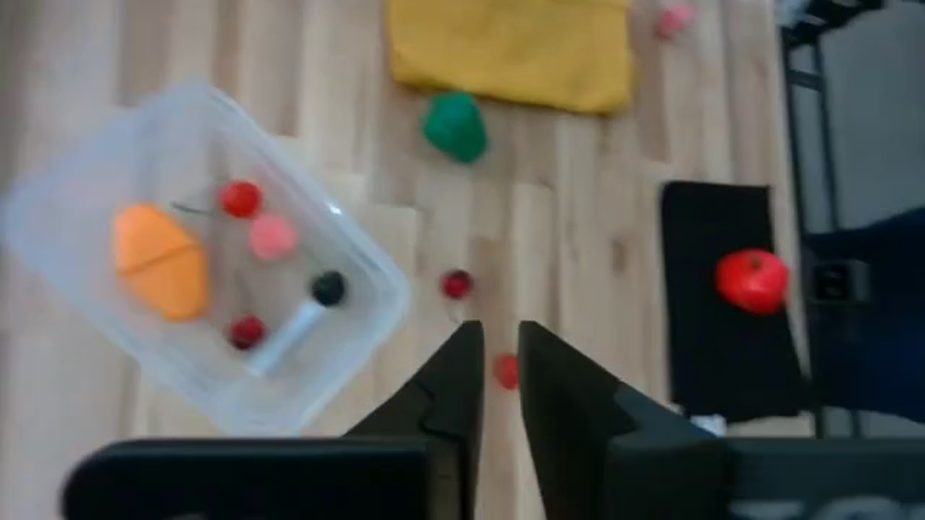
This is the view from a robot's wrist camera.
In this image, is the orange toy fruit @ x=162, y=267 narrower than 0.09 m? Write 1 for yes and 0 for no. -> 1
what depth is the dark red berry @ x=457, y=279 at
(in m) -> 0.36 m
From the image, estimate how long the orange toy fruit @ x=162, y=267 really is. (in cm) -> 7 cm
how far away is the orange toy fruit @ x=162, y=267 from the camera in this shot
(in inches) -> 11 in
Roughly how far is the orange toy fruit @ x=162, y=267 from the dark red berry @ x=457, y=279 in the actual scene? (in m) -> 0.19 m
